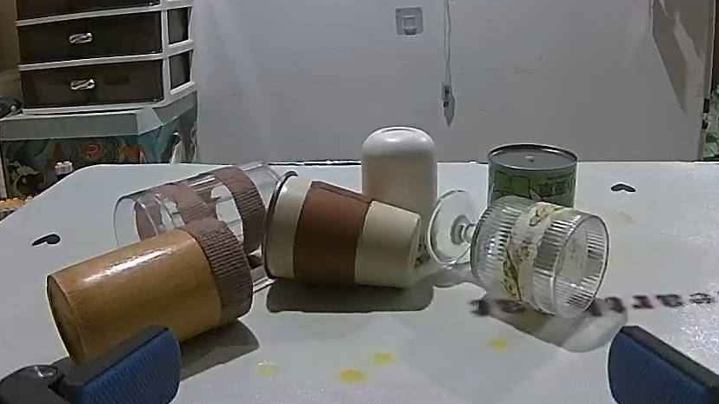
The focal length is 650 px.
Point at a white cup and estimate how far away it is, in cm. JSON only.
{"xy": [400, 168], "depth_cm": 50.4}
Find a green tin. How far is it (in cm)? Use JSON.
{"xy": [534, 173], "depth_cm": 49.3}
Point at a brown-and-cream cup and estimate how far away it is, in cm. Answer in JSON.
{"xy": [339, 232], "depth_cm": 45.5}
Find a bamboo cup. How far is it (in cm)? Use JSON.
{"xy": [148, 293], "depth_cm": 36.5}
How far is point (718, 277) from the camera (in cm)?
47.7
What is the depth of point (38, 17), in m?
1.113
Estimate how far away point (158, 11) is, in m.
1.124
